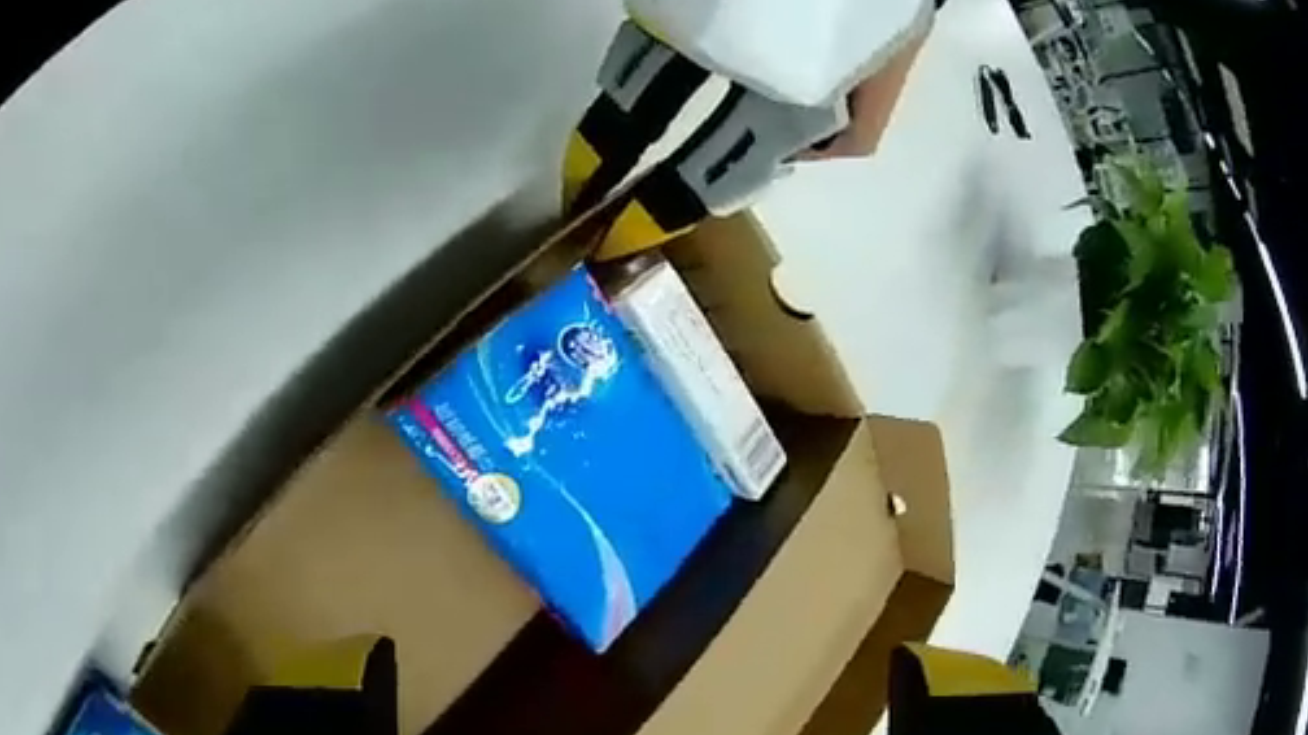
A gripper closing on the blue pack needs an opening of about 4in.
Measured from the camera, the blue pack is 8in away.
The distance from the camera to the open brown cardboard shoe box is 10in.
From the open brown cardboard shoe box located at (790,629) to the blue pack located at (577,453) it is 5in.
